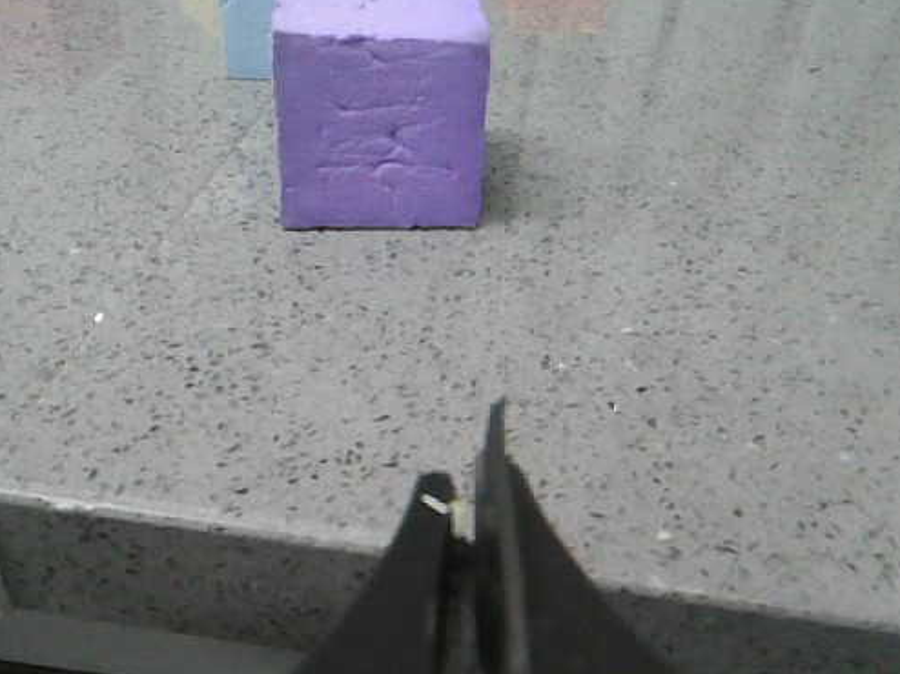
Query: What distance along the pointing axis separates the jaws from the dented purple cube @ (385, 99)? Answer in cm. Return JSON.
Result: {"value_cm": 14.9}
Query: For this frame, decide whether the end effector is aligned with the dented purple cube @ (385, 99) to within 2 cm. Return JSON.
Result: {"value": false}
